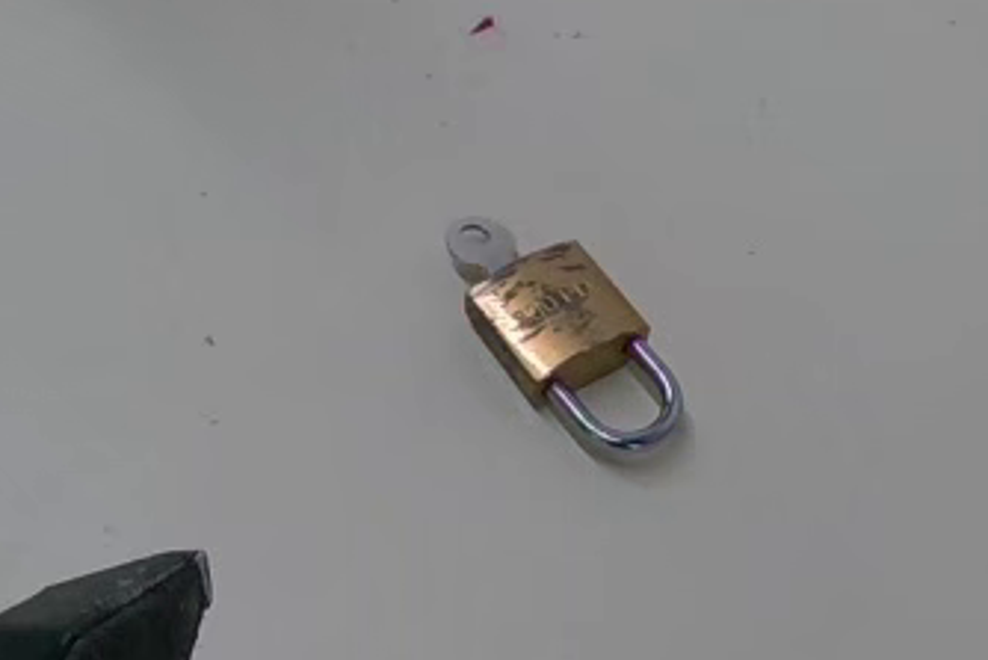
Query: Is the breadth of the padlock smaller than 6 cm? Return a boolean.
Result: True
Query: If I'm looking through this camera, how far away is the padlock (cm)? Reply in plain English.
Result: 20.1 cm.
